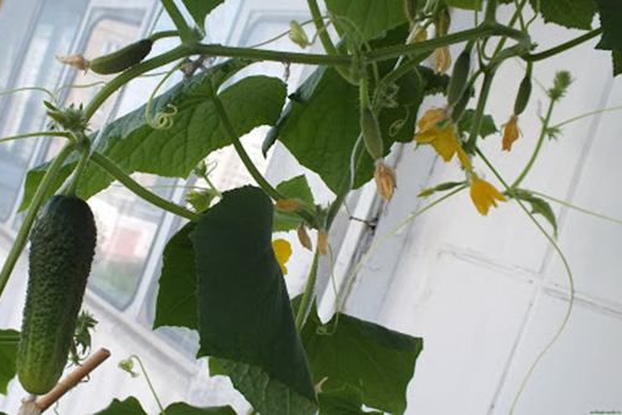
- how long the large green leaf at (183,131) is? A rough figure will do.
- 196 millimeters.
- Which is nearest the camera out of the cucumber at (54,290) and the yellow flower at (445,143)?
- The cucumber.
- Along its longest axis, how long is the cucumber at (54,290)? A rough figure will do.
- 104 millimeters.
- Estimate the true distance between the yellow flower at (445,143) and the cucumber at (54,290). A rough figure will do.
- 292 millimeters.
